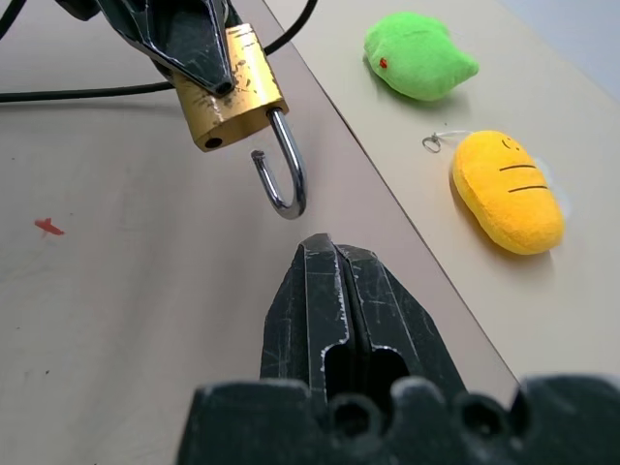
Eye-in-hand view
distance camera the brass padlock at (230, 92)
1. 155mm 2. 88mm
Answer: 2
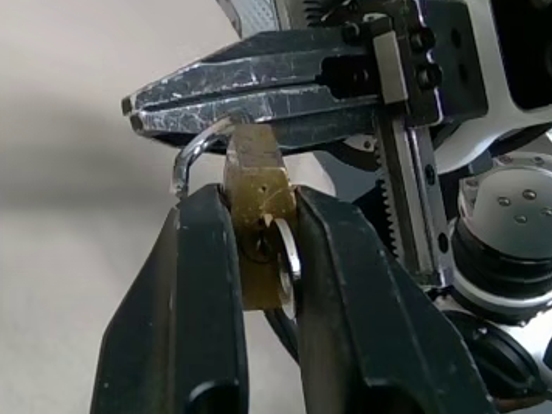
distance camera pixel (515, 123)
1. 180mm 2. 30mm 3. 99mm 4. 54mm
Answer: 1
